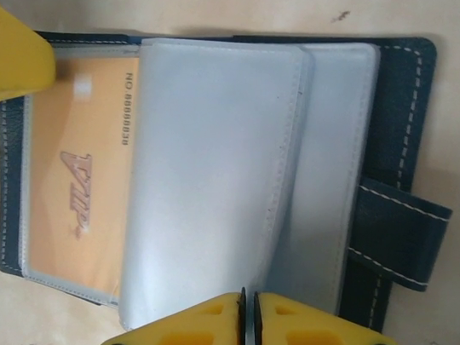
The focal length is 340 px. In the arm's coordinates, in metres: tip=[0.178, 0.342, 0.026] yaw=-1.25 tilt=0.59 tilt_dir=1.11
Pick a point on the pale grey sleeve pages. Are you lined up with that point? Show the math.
Pale grey sleeve pages: at (222, 170)
Where the gripper would land: (273, 288)
Gap right in the image ≈ -0.009 m
Gap up in the image ≈ 0.039 m
Image right, in the arm's axes = (cos(yaw), sin(yaw)) = (cos(-1.25), sin(-1.25)) = (0.315, -0.949)
Image up, in the arm's axes = (-sin(yaw), cos(yaw)) = (0.949, 0.315)
Move = gap right · image right + gap up · image up = -0.009 · (0.315, -0.949) + 0.039 · (0.949, 0.315) = (0.034, 0.021) m
New position = tip + move = (0.178, 0.342) + (0.034, 0.021) = (0.212, 0.363) m
Length of the move = √(0.034² + 0.021²) = 0.040 m
Lined up (within 0.02 m)? 0.040 ≥ 0.02, so no
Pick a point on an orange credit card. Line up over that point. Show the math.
Orange credit card: at (77, 170)
Where the gripper would land: (273, 288)
Gap right in the image ≈ -0.072 m
Gap up in the image ≈ 0.039 m
Image right, in the arm's axes = (cos(yaw), sin(yaw)) = (cos(-1.25), sin(-1.25)) = (0.315, -0.949)
Image up, in the arm's axes = (-sin(yaw), cos(yaw)) = (0.949, 0.315)
Move = gap right · image right + gap up · image up = -0.072 · (0.315, -0.949) + 0.039 · (0.949, 0.315) = (0.014, 0.081) m
New position = tip + move = (0.178, 0.342) + (0.014, 0.081) = (0.192, 0.423) m
Length of the move = √(0.014² + 0.081²) = 0.082 m
Lined up to begin with (within 0.02 m)? 0.082 ≥ 0.02, so no
